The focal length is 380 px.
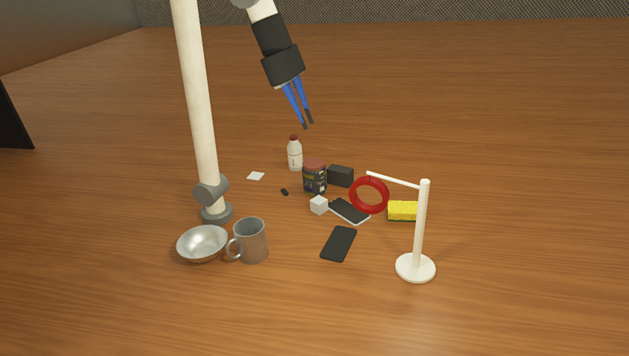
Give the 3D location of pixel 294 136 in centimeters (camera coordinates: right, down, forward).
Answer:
(-7.7, -15.5, 142.9)

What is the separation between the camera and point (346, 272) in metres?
1.020

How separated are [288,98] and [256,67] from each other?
2050mm

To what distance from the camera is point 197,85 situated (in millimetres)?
983

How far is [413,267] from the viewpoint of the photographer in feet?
3.283

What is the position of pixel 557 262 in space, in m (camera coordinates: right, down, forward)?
(0.647, 0.224, 1.008)

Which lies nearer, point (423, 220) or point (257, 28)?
point (257, 28)

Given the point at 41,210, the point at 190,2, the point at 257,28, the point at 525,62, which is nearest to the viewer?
the point at 257,28

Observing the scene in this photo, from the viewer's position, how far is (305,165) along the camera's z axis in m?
1.279

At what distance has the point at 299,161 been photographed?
1467 millimetres

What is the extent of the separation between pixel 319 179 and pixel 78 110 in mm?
1736

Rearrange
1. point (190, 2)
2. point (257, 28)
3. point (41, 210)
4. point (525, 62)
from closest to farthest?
point (257, 28)
point (190, 2)
point (41, 210)
point (525, 62)

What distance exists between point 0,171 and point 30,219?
1.661 ft

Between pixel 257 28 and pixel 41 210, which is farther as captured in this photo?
pixel 41 210

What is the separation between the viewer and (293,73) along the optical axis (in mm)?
852

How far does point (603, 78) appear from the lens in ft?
7.136

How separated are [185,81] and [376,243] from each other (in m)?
0.691

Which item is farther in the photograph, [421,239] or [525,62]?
[525,62]

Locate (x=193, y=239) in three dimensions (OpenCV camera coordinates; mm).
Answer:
(-363, 186, 1139)

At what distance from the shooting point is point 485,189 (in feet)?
4.296

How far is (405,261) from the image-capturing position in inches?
40.28

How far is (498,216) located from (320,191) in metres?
0.572

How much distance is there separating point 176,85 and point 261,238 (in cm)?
184.8
